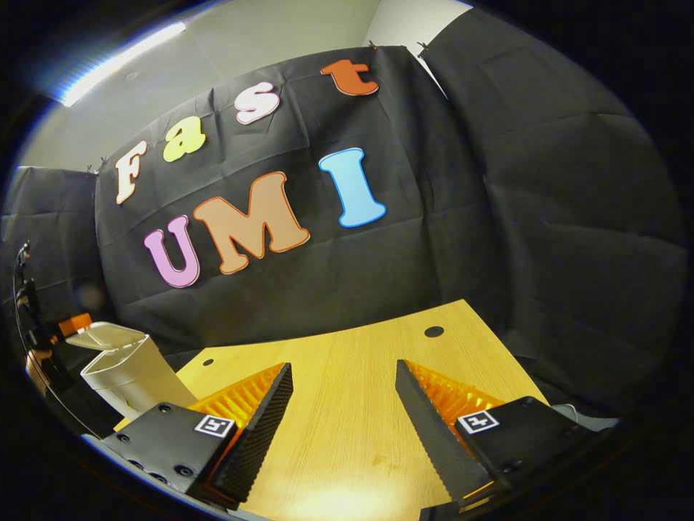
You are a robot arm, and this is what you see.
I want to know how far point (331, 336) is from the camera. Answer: 0.790 m
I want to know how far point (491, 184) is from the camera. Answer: 0.787 m
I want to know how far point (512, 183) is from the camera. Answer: 0.694 m
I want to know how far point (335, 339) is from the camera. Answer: 0.757 m
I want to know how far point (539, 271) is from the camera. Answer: 0.701 m
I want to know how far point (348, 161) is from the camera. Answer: 0.802 m
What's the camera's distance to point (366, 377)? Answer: 0.506 m
